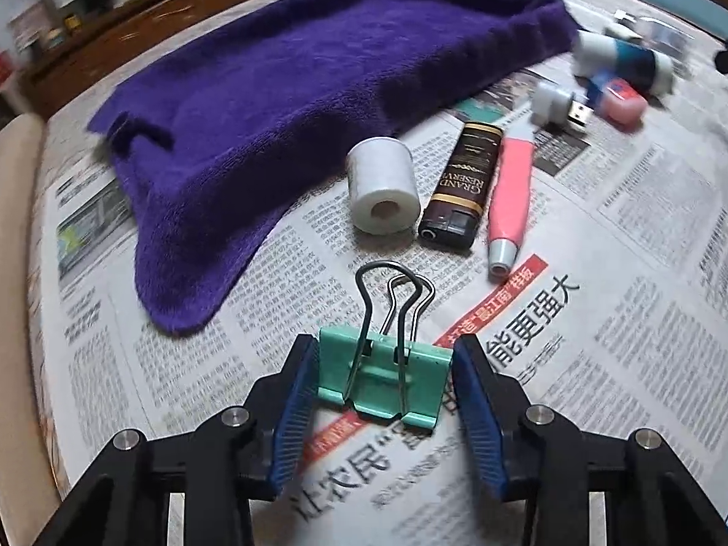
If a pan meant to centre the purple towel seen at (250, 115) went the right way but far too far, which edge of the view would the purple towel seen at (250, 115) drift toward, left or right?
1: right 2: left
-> 1
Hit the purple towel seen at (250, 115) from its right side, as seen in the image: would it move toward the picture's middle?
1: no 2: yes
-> 1
